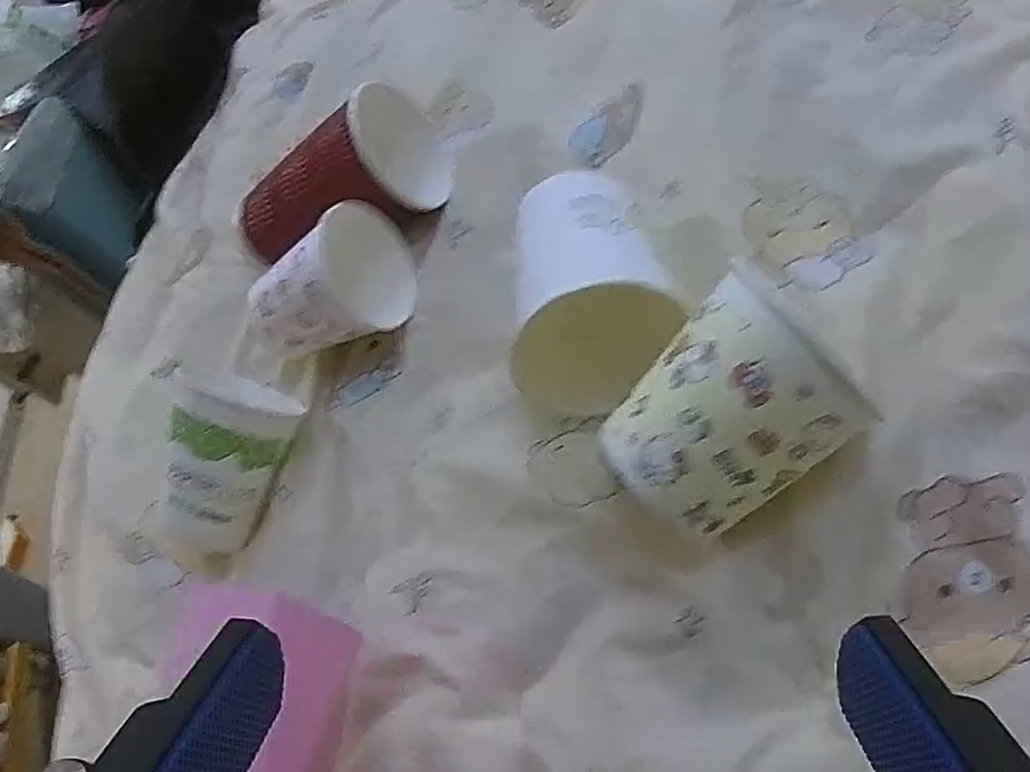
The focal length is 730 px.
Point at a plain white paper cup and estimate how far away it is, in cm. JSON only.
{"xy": [598, 302], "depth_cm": 24.1}
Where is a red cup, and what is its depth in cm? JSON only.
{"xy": [375, 149], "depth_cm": 37.1}
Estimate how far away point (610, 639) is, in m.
0.246
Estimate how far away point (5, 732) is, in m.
1.067
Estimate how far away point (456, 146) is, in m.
0.427
